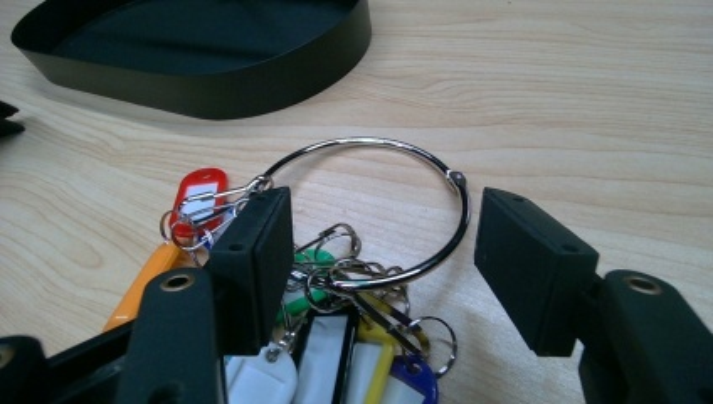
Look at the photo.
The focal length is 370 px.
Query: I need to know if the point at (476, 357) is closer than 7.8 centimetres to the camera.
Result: No.
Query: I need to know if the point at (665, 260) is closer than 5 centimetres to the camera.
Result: No.
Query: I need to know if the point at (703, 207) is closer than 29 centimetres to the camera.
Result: Yes.
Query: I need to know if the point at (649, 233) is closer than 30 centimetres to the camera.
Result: Yes.
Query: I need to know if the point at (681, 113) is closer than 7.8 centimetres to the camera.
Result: No.
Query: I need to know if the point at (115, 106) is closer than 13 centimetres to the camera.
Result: No.
